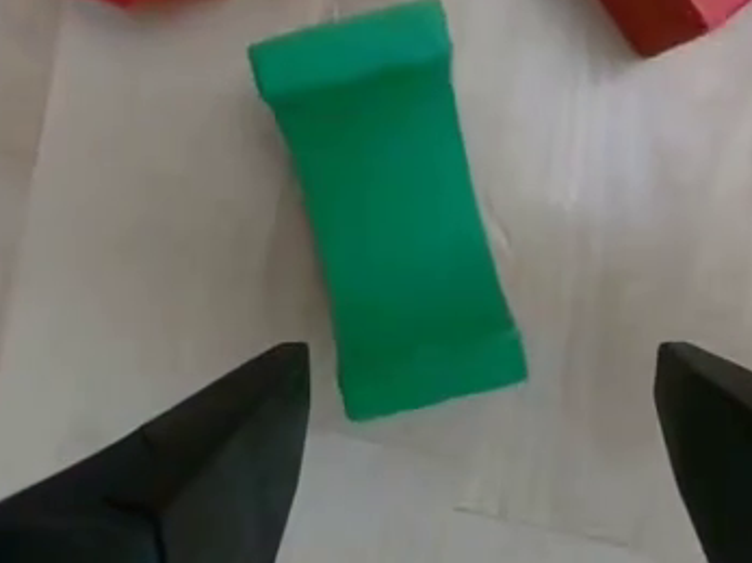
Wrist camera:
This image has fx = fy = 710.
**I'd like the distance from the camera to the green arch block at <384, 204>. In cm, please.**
11.5 cm.

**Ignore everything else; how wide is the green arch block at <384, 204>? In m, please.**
0.027 m.

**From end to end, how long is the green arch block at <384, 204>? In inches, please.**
2.4 in.

